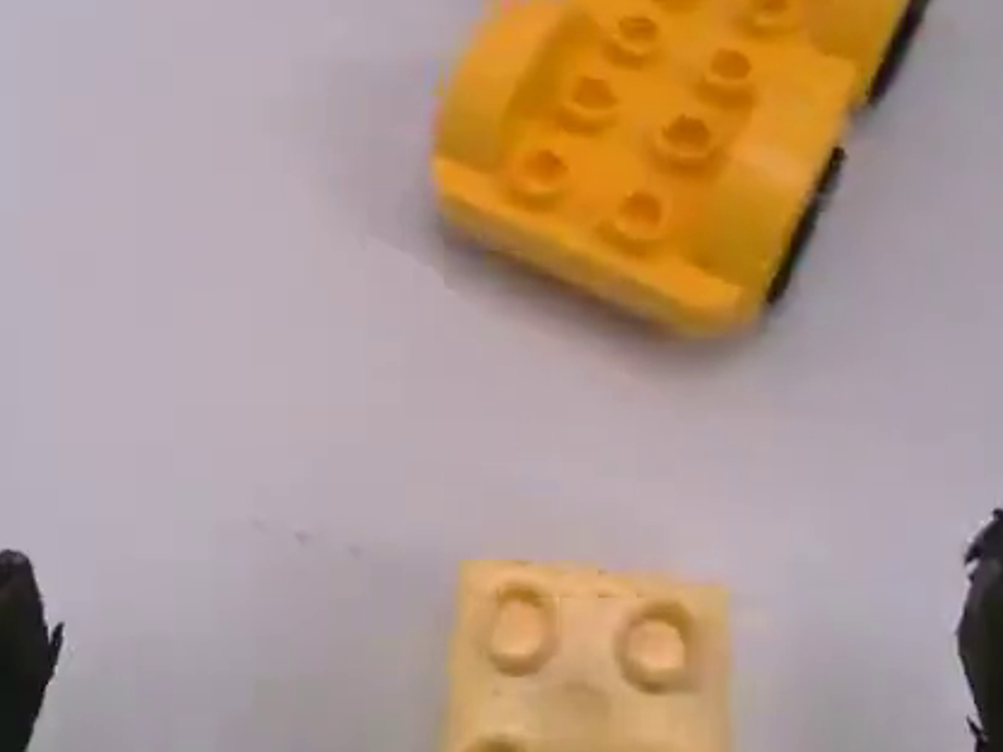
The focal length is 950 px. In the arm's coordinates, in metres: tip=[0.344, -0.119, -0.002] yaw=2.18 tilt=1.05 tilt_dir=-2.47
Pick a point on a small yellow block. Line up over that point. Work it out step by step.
Small yellow block: pixel (584, 709)
Where the gripper would land: (521, 635)
Error right in the image ≈ 0.007 m
Error up in the image ≈ -0.007 m
Image right, in the arm's axes = (cos(yaw), sin(yaw)) = (cos(2.18), sin(2.18)) = (-0.572, 0.820)
Image up, in the arm's axes = (-sin(yaw), cos(yaw)) = (-0.820, -0.572)
Move = error right × image right + error up × image up = 0.007 × (-0.572, 0.820) + (-0.007) × (-0.820, -0.572) = (0.002, 0.010) m
Target = tip + move = (0.344, -0.119) + (0.002, 0.010) = (0.346, -0.109) m
Distance to move = √(0.002² + 0.010²) = 0.010 m
Lined up before moving (within 0.02 m)? 0.010 < 0.02, so yes
